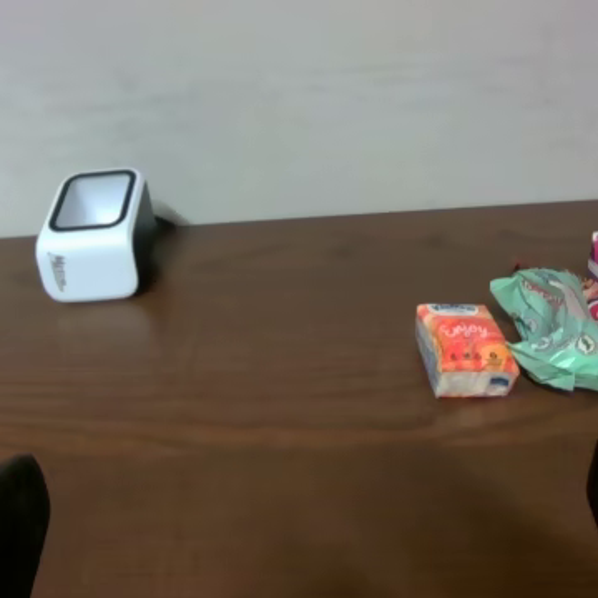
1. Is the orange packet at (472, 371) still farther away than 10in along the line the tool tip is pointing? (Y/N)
N.
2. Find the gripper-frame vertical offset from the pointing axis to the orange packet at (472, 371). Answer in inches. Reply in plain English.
The TCP, moving up or down in the gripper's own frame to center on the orange packet at (472, 371), needs to go 4.4in down.
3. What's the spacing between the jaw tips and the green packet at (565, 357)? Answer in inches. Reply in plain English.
The Euclidean distance from the gripper fingertips to the green packet at (565, 357) is 11.3in.
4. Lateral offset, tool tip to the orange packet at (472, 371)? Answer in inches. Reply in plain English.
Measured sideways from the fingers, the position of the orange packet at (472, 371) is 4.1in right.
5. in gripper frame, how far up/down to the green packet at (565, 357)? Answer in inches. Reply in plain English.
The TCP, moving up or down in the gripper's frame to center on the green packet at (565, 357), needs to go 4.0in down.
